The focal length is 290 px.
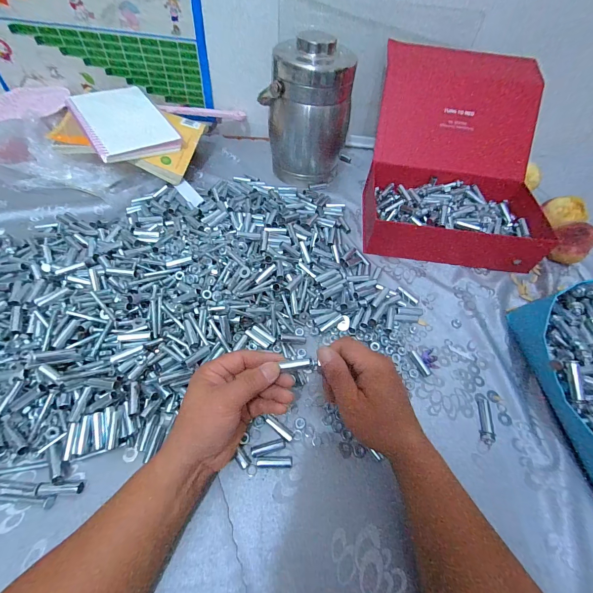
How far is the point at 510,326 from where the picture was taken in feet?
1.504

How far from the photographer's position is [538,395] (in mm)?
391

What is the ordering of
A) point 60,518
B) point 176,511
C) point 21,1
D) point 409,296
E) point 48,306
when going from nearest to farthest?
point 176,511, point 60,518, point 48,306, point 409,296, point 21,1

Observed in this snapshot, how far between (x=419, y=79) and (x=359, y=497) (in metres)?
0.696

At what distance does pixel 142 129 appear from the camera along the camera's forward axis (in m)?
0.561

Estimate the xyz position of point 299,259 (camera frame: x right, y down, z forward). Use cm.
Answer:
(0.5, -6.2, 48.9)

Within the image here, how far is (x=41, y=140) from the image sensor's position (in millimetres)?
577

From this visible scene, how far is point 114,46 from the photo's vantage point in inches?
23.91

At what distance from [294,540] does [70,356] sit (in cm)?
33.0

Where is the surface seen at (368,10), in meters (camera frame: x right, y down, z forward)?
(0.148, -0.583, 0.595)

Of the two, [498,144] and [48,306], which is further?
[498,144]

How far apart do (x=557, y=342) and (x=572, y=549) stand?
218 millimetres

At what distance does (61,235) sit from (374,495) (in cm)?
60.2

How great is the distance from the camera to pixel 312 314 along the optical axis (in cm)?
43.7

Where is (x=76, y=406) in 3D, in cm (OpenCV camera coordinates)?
(-25.2, 12.6, 33.4)

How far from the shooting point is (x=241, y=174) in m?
0.650

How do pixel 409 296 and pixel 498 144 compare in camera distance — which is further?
pixel 498 144

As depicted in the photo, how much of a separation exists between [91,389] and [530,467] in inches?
20.90

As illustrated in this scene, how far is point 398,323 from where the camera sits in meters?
0.445

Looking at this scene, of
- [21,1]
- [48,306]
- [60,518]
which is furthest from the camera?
[21,1]

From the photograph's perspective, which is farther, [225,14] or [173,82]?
[173,82]

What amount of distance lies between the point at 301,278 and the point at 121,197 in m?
0.383

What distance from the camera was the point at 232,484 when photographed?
0.318 meters
